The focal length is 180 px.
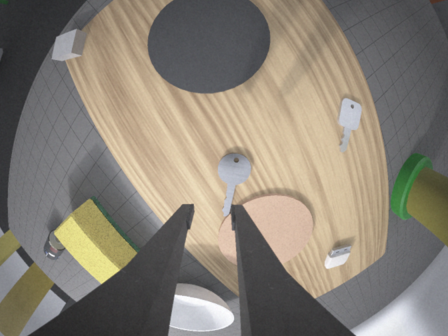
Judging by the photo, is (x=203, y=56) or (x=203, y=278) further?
(x=203, y=278)

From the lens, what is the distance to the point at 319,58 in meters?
0.109

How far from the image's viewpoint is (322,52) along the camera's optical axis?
0.107m

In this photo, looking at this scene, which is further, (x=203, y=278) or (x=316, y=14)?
(x=203, y=278)

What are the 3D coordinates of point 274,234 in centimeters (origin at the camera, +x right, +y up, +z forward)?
(4.8, -6.3, 15.5)

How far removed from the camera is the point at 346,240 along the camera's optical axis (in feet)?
0.552

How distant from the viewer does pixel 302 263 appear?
17.7 centimetres

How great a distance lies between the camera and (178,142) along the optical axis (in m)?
0.132

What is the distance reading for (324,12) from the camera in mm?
93

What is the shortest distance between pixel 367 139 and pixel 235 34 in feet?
0.488

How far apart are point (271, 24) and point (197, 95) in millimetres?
82

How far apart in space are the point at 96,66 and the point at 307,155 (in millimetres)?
199

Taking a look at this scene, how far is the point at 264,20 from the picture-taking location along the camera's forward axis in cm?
9.7

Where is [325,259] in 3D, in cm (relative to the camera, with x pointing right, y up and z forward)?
(12.6, -11.4, 17.4)

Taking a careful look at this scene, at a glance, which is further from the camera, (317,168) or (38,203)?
(38,203)

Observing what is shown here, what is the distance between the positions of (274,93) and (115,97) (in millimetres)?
127

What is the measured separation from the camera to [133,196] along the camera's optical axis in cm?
14.9
